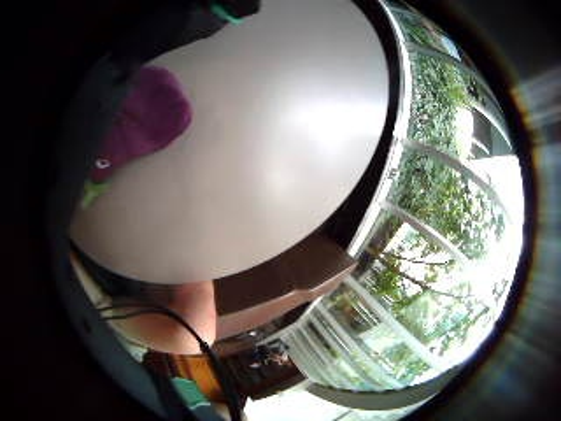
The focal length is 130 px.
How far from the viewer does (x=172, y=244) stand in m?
0.167

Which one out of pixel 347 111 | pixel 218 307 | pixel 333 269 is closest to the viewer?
pixel 347 111

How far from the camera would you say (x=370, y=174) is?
3.478 feet

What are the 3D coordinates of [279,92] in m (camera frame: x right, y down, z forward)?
(-0.007, -0.151, 0.146)

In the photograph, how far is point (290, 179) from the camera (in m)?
0.229

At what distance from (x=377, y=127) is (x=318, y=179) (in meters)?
0.261

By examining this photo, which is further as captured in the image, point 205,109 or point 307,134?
point 307,134

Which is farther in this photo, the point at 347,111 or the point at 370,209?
the point at 370,209

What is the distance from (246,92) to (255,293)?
81.3cm

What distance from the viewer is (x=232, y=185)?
18.1cm

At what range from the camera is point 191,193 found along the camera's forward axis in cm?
15.5

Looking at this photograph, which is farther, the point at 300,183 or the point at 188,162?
the point at 300,183

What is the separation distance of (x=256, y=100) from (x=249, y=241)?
237 mm

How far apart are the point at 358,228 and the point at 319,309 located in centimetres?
239.1

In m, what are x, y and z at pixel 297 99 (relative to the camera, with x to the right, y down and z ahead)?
(0.018, -0.153, 0.163)

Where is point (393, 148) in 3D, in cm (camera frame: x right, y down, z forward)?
(78.5, -39.5, 73.2)

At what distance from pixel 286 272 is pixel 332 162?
2.542ft

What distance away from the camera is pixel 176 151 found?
0.123m

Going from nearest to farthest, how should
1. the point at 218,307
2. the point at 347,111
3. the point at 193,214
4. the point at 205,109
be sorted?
the point at 205,109
the point at 193,214
the point at 347,111
the point at 218,307

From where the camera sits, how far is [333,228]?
4.833 feet

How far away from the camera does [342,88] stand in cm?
18.5

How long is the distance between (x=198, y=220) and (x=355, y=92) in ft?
1.242

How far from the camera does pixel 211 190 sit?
0.168 metres
